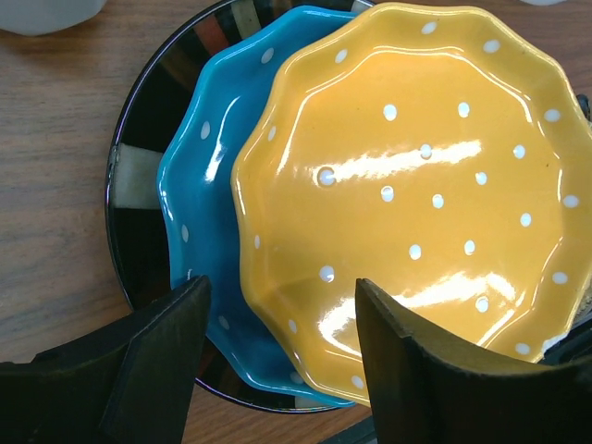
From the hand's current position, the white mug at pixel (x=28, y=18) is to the left.
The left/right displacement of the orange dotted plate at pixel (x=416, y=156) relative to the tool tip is 6.6 cm to the right.
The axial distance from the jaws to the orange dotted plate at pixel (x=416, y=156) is 6.3 cm.
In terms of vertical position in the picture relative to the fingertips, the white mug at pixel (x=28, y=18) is further up.
